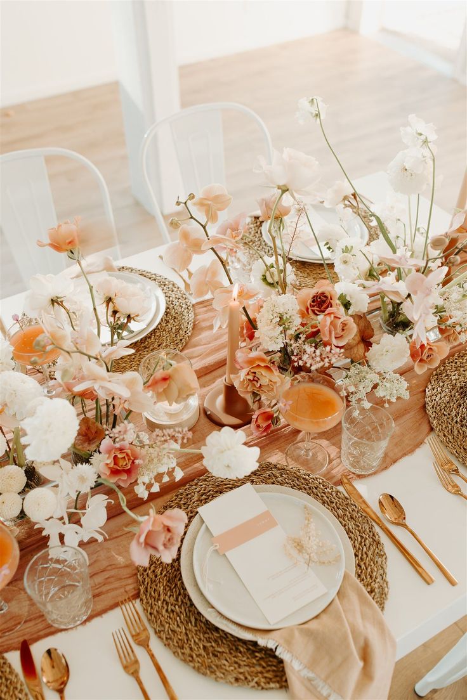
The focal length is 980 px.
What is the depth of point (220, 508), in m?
1.487
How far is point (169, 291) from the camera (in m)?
1.891
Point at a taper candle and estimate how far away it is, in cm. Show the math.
Pixel: (232, 335)
Edges: (230, 383), (236, 284)
Apparent span = sqrt((236 - 230)^2 + (383 - 284)^2) = 99 px
Real span ≈ 15.3 cm
Distance from the camera = focal length * real span / apparent span = 980 * 15.3 / 99 = 151.5 cm
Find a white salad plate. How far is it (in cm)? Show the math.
Pixel: (231, 584)
Edges: (190, 597), (343, 529)
Apparent span = sqrt((343 - 190)^2 + (597 - 529)^2) = 167 px
Real span ≈ 24.1 cm
Distance from the camera = focal length * real span / apparent span = 980 * 24.1 / 167 = 141.4 cm
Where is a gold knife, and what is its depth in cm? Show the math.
Pixel: (384, 527)
Edges: (341, 477), (432, 583)
Apparent span = sqrt((432 - 341)^2 + (583 - 477)^2) = 140 px
Real span ≈ 21.5 cm
Distance from the camera = focal length * real span / apparent span = 980 * 21.5 / 140 = 150.5 cm
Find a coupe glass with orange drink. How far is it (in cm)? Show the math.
Pixel: (311, 417)
Edges: (306, 470), (316, 372)
Apparent span = sqrt((316 - 306)^2 + (470 - 372)^2) = 99 px
Real span ≈ 15.6 cm
Distance from the camera = focal length * real span / apparent span = 980 * 15.6 / 99 = 154.4 cm
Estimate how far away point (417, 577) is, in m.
1.447
